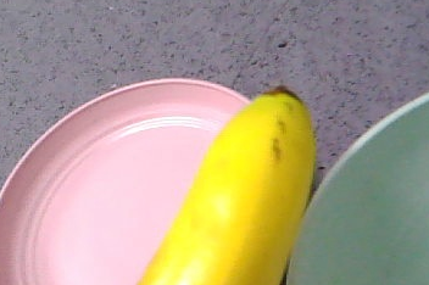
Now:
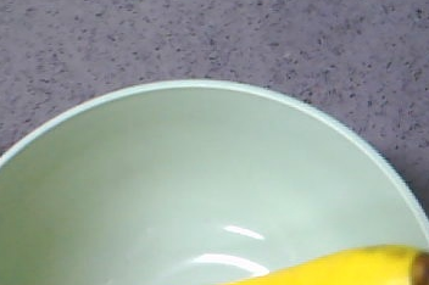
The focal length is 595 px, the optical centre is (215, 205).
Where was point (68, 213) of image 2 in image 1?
[411, 195]
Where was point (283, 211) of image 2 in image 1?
out of view
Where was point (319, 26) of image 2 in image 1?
out of view
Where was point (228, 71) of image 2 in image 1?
out of view
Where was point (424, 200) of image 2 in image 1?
out of view
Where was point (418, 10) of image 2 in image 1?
out of view
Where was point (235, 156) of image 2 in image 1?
out of view
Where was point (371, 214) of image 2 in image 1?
out of view
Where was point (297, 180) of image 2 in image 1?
out of view
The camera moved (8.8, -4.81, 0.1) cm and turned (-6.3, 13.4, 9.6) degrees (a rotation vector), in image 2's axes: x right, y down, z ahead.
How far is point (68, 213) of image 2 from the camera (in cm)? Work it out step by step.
In image 1: (411, 195)
Lens distortion: small
Without the rotation = (411, 195) rotated by (6.3, -13.4, -9.6) degrees = (257, 111)
Shift in x = 257 - 68 = 189 px
Pixels from centre = 257 - 215 = 42 px
Depth = (focal length * move right - pixels from centre * move ahead) / shift = (595 * 8.8 - 42 * 0.1) / 189 = (5236 - 4.2) / 189 = 5231.8 / 189 = 27.7 cm
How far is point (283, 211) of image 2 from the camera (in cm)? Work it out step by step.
In image 1: out of view, so can't triangulate
Depth by eye: about 27.9 cm
